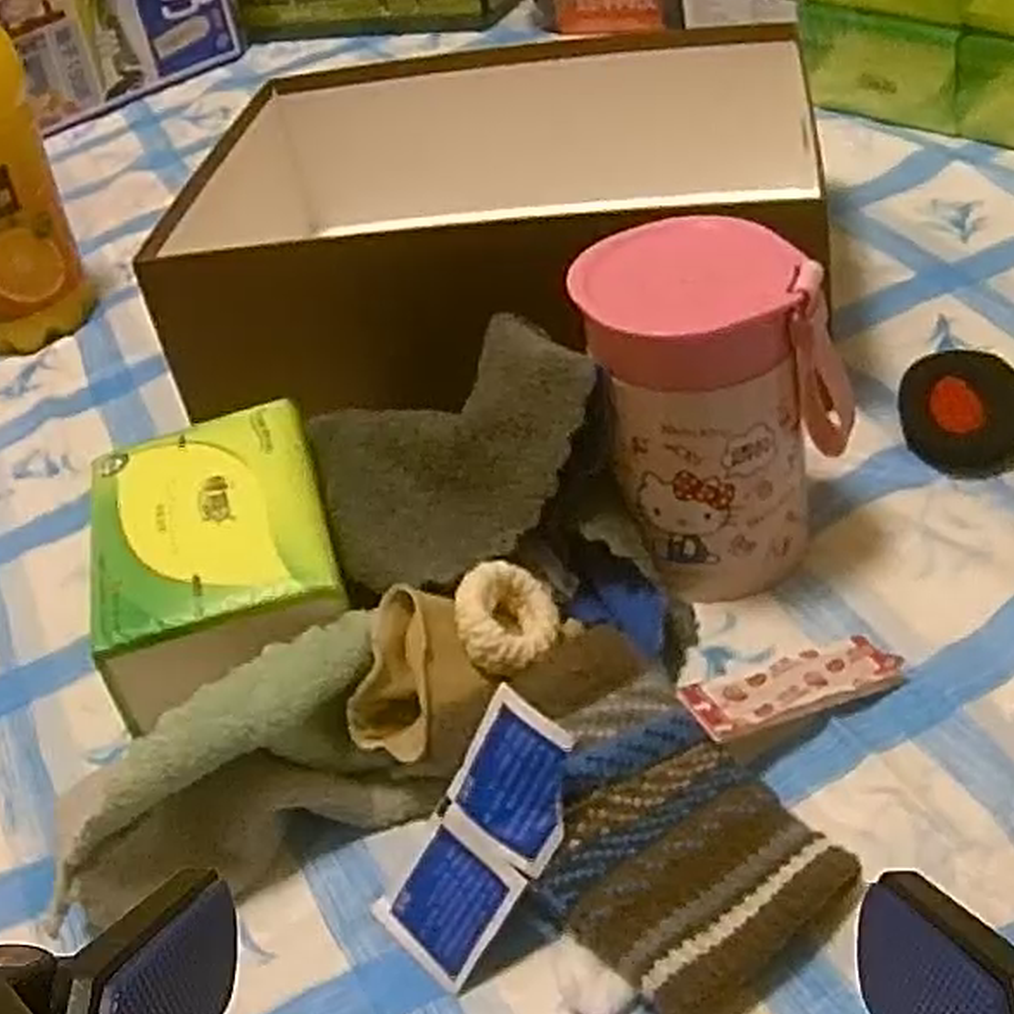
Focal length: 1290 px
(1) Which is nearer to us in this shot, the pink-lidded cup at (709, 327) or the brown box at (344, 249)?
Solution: pink-lidded cup
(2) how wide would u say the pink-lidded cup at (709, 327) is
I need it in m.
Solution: 0.095
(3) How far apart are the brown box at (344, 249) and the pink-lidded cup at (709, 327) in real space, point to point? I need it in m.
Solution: 0.213
